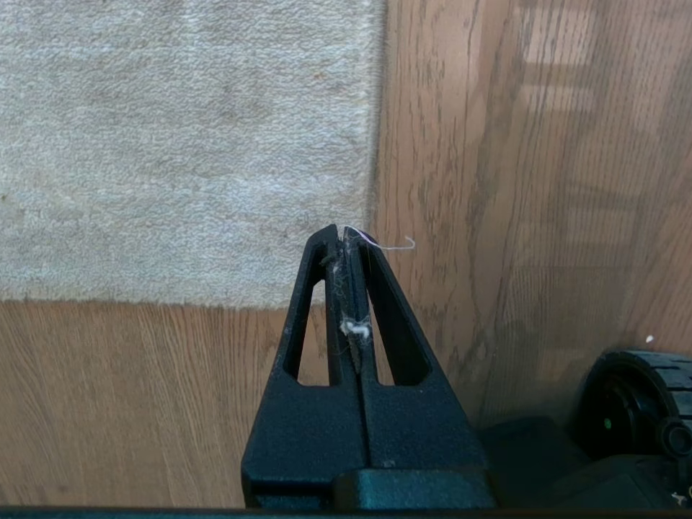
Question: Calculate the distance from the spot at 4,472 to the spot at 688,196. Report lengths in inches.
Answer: around 33.6 inches

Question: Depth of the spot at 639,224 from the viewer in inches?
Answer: around 18.5 inches

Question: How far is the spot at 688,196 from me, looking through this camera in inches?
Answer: around 18.2 inches

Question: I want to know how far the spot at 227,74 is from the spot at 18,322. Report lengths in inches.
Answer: around 14.2 inches

